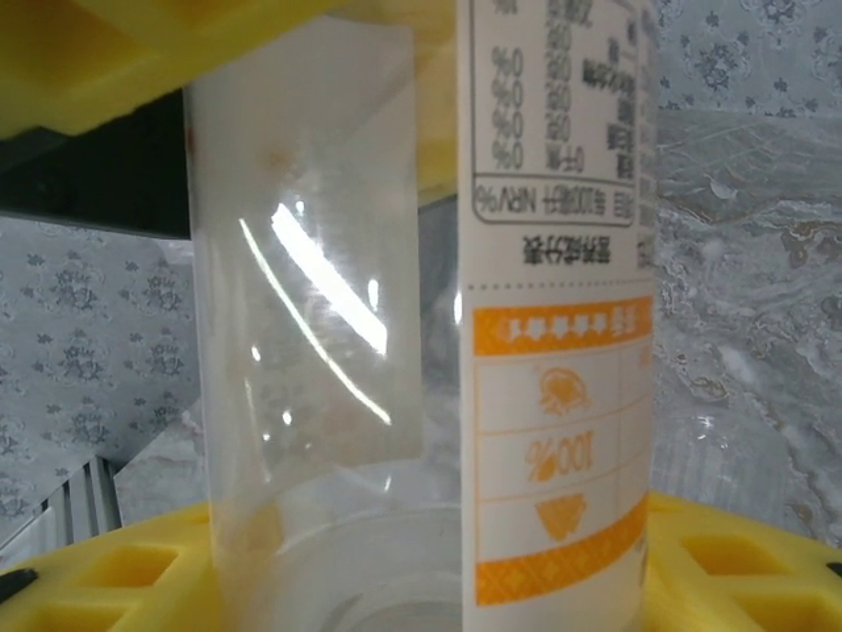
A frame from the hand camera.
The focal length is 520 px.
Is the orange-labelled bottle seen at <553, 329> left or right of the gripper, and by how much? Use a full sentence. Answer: To line the gripper up with the orange-labelled bottle seen at <553, 329>, it needs to move 11 millimeters to the right.
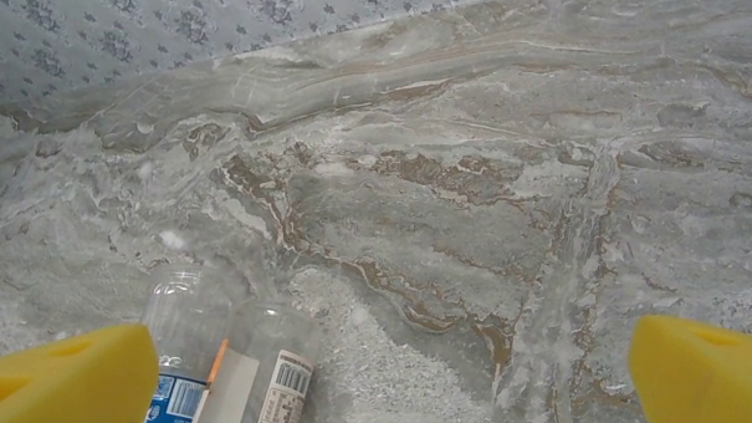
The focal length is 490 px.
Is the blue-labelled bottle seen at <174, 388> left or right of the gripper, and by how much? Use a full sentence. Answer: To line the gripper up with the blue-labelled bottle seen at <174, 388>, it needs to move 124 millimeters to the left.
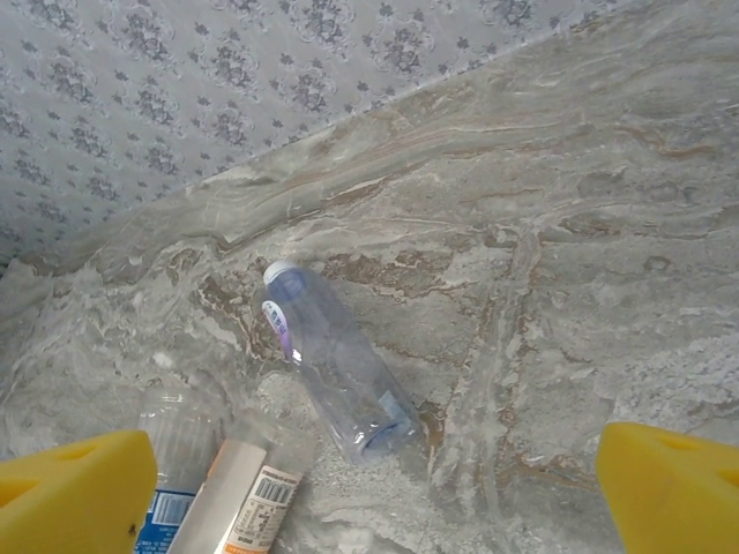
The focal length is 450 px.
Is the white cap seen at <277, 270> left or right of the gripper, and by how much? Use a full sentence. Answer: To line the gripper up with the white cap seen at <277, 270>, it needs to move 78 millimeters to the left.
